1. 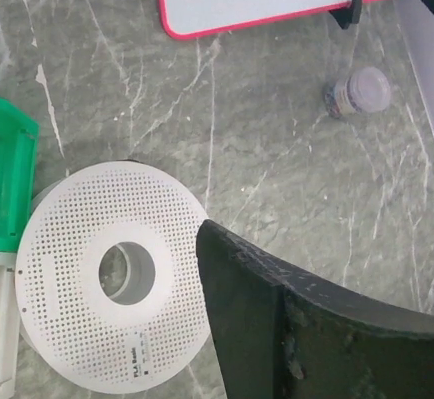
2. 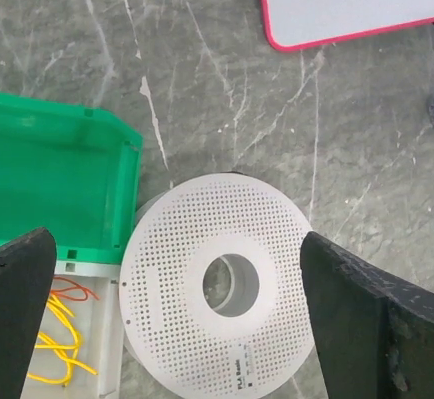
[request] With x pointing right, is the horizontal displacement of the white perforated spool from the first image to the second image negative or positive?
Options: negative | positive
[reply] positive
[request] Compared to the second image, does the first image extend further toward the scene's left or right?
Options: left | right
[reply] right
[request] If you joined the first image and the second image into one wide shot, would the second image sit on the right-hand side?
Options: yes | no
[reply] no
